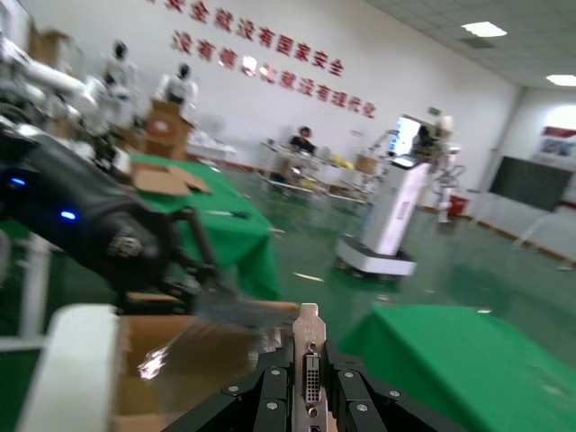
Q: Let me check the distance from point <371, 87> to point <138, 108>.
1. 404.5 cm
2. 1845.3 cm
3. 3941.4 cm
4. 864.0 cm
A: 1
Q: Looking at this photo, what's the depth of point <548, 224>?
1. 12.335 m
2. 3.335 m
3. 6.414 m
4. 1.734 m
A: 3
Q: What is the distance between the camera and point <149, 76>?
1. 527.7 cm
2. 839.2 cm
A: 1
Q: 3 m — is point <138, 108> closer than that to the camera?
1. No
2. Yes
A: 1
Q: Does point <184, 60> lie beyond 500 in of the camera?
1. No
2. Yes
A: 1
